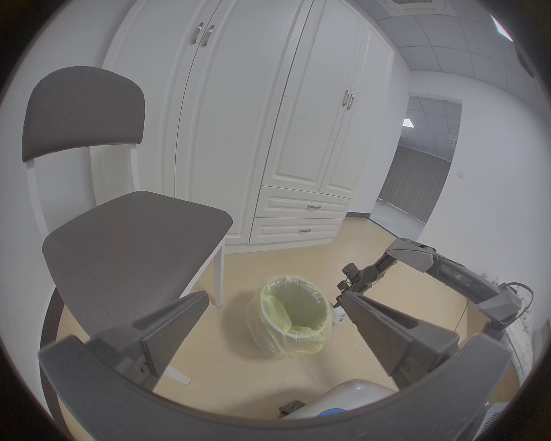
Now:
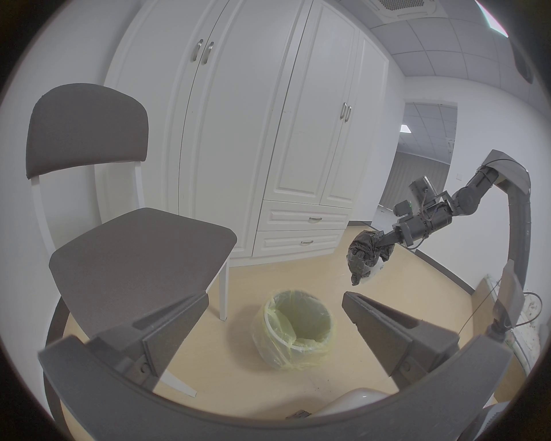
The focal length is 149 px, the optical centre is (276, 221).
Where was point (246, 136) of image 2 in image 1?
[245, 119]
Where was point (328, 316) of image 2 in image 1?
[324, 304]
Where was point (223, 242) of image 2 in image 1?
[218, 224]
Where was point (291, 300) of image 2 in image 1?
[287, 286]
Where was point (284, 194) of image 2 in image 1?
[283, 181]
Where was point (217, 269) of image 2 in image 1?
[211, 250]
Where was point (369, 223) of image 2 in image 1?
[368, 215]
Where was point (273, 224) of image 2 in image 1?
[271, 211]
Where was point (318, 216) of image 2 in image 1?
[317, 205]
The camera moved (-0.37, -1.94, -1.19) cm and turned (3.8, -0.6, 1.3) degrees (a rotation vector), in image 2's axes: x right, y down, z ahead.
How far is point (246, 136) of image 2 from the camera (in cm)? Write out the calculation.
Same point in image 1: (245, 119)
Lens distortion: too large to triangulate
Estimated depth ~ 58.6 cm
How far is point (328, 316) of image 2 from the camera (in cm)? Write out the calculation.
Same point in image 1: (324, 304)
Lens distortion: too large to triangulate
Estimated depth ~ 43.5 cm
